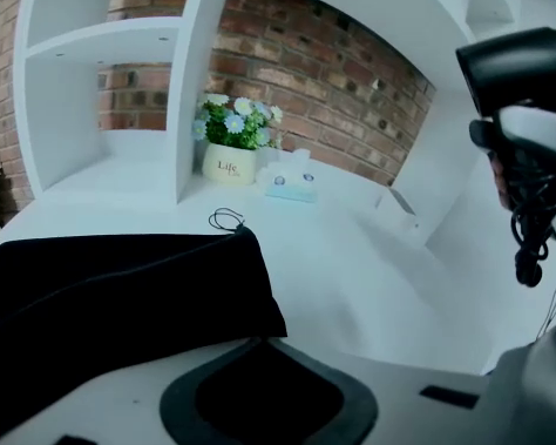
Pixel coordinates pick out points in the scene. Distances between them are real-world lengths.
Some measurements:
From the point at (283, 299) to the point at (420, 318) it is 242 millimetres.
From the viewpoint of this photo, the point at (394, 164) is 669 millimetres away.
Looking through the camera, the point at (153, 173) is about 313 millimetres away.
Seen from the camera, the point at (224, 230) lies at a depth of 242 millimetres.
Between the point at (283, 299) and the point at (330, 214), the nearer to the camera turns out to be the point at (283, 299).
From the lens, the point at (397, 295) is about 249 millimetres away.
